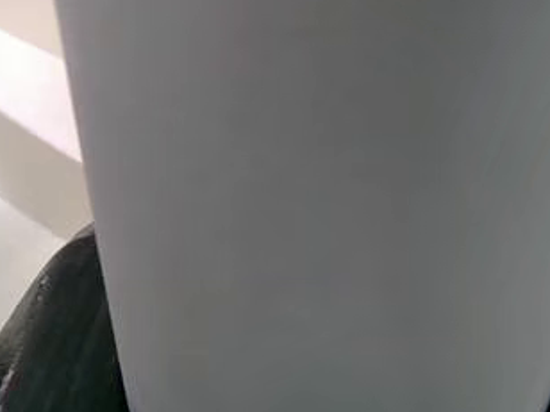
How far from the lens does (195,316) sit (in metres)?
0.05

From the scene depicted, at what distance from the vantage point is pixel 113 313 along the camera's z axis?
60 mm

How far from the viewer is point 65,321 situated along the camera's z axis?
0.06m

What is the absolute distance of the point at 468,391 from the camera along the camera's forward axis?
0.180 feet

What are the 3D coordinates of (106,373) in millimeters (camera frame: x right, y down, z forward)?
(-14, 14, 59)

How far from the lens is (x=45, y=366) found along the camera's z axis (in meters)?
0.06

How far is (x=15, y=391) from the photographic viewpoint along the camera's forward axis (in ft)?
0.19

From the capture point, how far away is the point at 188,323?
0.178 feet

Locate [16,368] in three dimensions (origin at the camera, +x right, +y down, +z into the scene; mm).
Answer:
(-21, 13, 59)

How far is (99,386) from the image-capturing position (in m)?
0.06

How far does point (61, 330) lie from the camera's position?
0.200ft
